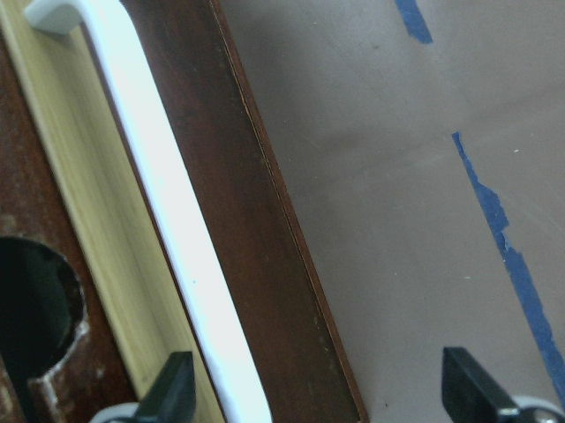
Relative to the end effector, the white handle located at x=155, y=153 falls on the left.
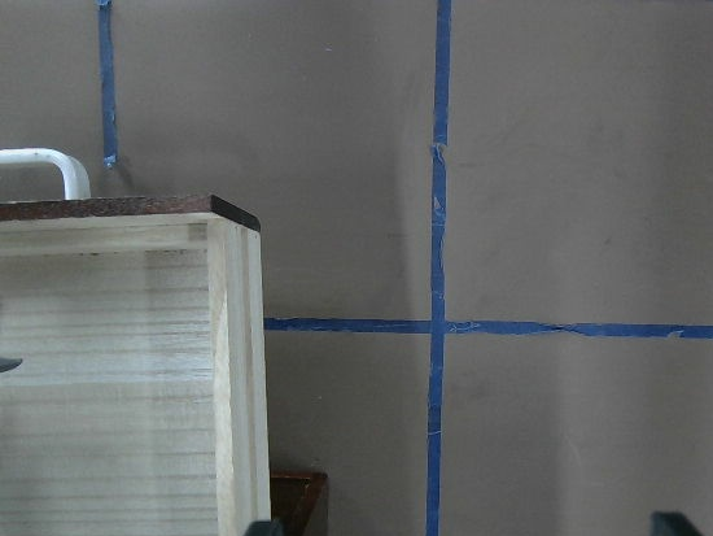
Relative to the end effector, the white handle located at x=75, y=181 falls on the left.
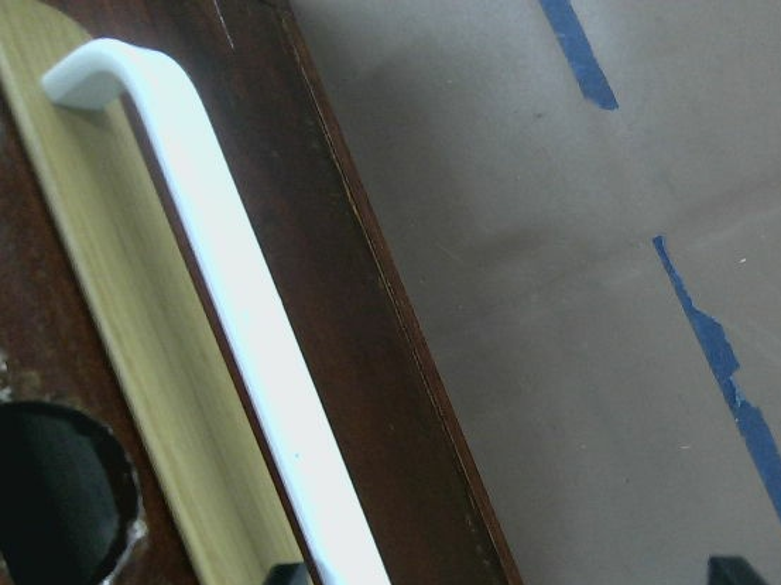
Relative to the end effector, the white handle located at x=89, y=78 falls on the left.
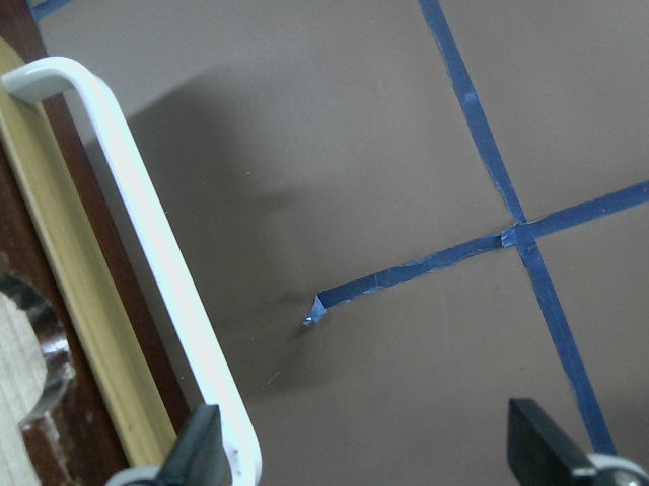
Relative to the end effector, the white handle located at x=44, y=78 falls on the left.
